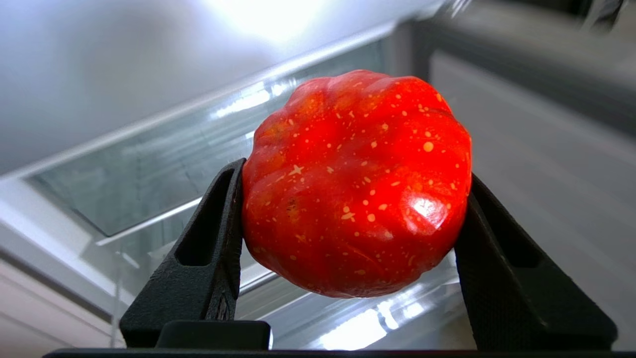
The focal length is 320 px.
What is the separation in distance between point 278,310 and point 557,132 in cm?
47.3

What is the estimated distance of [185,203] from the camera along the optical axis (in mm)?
462

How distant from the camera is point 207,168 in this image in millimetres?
447

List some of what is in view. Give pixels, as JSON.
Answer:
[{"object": "held red fruit", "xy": [357, 184]}]

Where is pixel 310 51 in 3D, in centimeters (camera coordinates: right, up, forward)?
(-0.7, 12.8, 31.9)

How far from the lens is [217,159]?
44.5cm

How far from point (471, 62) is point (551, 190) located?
135 mm

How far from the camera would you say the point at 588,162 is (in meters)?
0.236

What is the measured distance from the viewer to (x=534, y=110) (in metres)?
0.259

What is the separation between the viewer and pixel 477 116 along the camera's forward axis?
31.8 centimetres

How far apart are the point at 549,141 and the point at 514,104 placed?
0.042 meters

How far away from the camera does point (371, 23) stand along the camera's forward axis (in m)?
0.329

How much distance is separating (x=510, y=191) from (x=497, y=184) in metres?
0.015

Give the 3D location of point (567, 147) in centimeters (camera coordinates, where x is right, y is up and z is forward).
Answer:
(19.6, 2.5, 24.6)

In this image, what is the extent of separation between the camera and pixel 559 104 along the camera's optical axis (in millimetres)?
239
